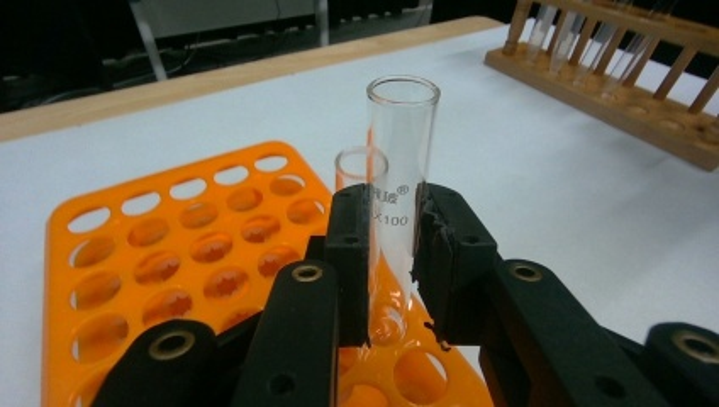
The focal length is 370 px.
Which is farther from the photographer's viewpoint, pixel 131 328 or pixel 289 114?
pixel 289 114

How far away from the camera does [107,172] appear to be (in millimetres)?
269

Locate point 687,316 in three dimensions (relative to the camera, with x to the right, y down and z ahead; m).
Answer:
(0.177, 0.060, 0.198)

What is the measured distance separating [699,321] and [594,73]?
281mm

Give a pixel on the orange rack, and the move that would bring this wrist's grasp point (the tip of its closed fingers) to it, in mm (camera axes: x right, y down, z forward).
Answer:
(170, 255), offset (-91, 14, 45)

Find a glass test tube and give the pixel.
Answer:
(395, 170)

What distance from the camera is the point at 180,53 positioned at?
6.074ft

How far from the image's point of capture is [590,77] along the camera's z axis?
37.8cm

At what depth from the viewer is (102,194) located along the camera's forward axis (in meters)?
0.182

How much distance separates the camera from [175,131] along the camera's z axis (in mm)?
309

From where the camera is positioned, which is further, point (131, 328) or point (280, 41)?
point (280, 41)

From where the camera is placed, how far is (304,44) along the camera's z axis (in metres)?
2.028

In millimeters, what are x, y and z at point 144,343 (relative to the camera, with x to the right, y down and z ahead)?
(-34, 22, 59)

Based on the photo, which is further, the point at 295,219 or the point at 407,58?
the point at 407,58

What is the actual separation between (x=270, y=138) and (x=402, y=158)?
0.252 m

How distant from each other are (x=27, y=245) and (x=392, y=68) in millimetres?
352

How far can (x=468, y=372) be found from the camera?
12.5 centimetres

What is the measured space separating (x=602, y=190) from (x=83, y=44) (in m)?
1.627

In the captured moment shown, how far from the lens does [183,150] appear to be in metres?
0.291
